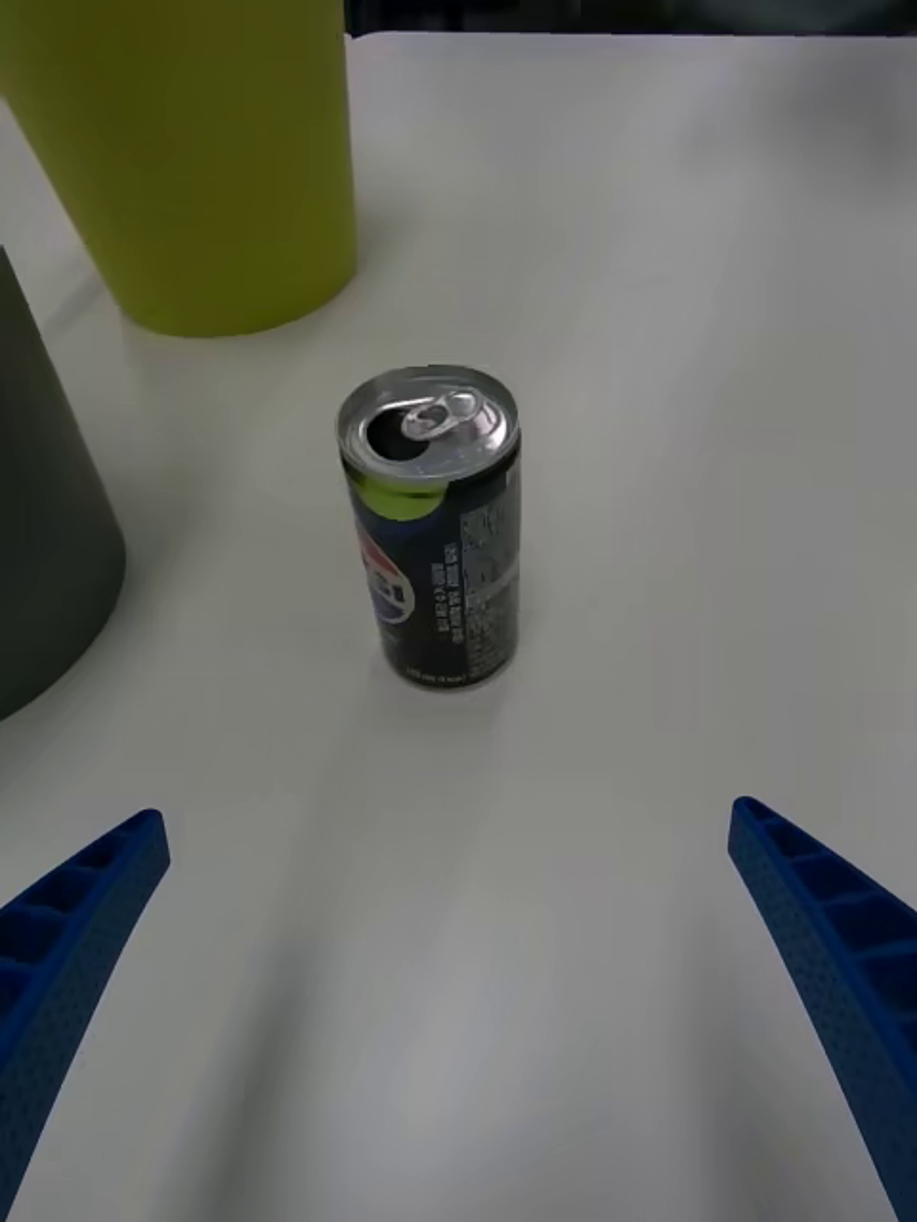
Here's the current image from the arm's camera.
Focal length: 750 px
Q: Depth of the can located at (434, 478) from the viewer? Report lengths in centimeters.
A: 19.9 cm
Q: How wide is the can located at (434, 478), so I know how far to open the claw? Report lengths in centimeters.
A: 4.9 cm
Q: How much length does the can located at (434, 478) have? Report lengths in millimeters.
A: 112 mm
